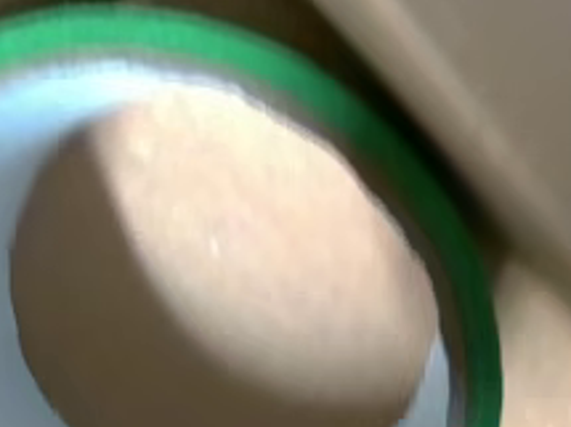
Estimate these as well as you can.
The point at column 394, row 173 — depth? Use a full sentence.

The camera sees the point at column 394, row 173 at a depth of 120mm.

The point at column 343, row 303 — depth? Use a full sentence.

The camera sees the point at column 343, row 303 at a depth of 148mm.

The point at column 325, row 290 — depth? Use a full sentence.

The camera sees the point at column 325, row 290 at a depth of 148mm.

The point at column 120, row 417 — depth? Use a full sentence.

The camera sees the point at column 120, row 417 at a depth of 157mm.

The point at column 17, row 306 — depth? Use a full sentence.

The camera sees the point at column 17, row 306 at a depth of 157mm.

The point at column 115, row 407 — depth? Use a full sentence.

The camera sees the point at column 115, row 407 at a depth of 157mm.

